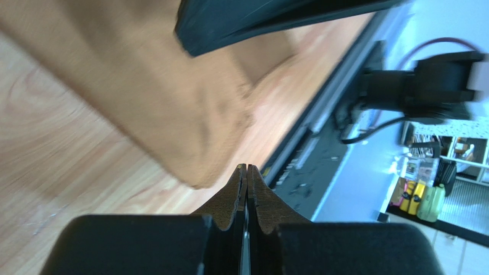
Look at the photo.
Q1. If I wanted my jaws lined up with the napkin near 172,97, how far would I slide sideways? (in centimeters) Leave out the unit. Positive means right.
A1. -5.1

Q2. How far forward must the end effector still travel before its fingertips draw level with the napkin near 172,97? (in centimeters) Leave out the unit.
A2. 4.9

